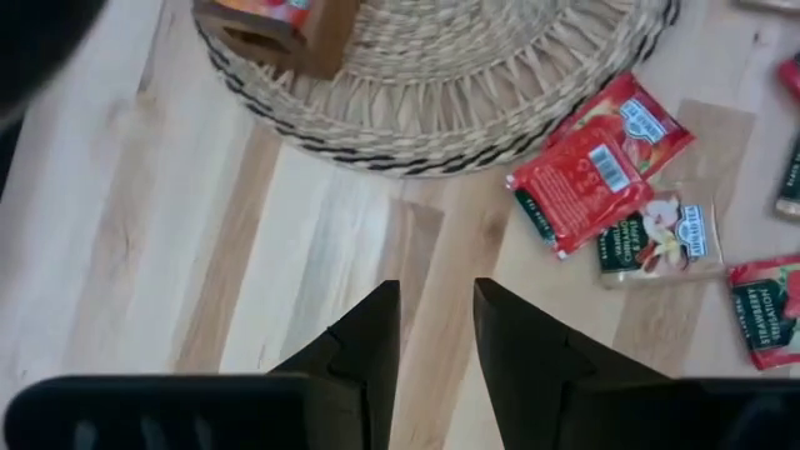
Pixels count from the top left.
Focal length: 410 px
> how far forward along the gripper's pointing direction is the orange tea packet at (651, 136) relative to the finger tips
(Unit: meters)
0.168 meters.
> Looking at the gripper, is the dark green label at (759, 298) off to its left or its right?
Right.
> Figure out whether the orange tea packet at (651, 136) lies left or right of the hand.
Right.
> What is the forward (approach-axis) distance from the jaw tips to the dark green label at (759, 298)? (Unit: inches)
5.0 inches.
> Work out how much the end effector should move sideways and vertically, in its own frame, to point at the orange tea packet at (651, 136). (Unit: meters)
Right 0.150 meters, up 0.023 meters.
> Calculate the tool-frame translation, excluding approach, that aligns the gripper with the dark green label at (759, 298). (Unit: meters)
Right 0.215 meters, down 0.072 meters.
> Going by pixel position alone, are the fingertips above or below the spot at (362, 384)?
Above.
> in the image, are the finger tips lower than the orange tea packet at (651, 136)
Yes.
